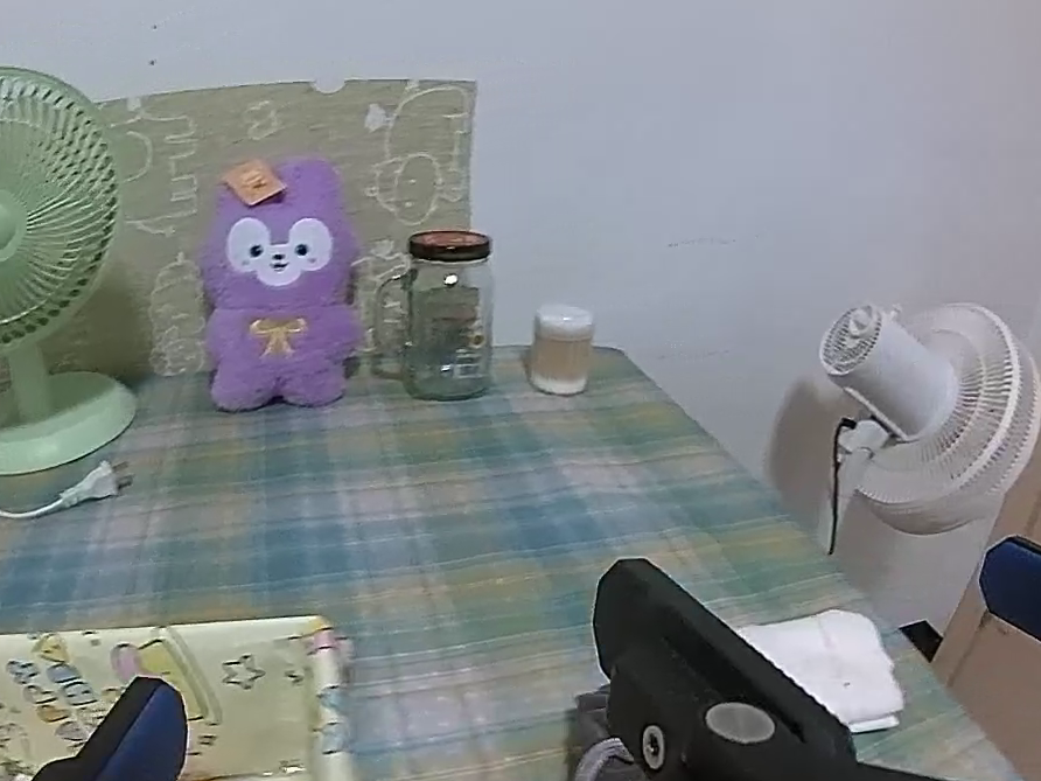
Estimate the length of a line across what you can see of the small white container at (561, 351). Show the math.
True size ≈ 8.6 cm
Opposite edges: (552, 395), (570, 305)
Size in the image = √((570 − 552)² + (395 − 305)²) = 92 px
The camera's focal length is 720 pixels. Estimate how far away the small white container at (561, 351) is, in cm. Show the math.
Distance from the camera = focal length × true size / size in the image = 720 × 8.6 / 92 = 67.3 cm
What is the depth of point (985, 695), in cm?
111.6
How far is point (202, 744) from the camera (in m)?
0.261
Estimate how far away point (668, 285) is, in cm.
76.5
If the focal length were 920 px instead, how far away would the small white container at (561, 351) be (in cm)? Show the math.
Distance from the camera = focal length × true size / size in the image = 920 × 8.6 / 92 = 86.0 cm
